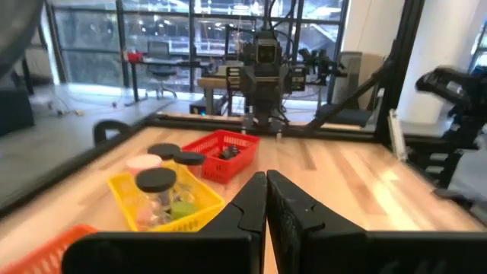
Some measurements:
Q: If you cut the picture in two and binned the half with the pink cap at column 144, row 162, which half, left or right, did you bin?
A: Left
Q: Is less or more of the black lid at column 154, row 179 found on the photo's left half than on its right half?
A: More
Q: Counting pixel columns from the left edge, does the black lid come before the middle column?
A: Yes
